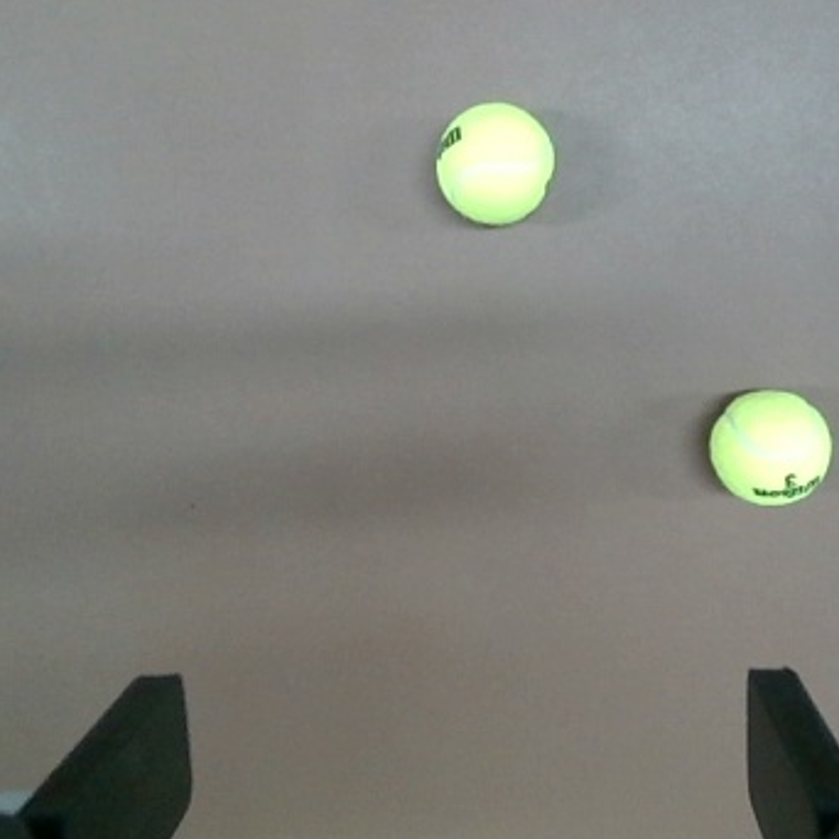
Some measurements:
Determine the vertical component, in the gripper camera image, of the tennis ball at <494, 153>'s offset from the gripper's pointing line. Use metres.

0.121 m up

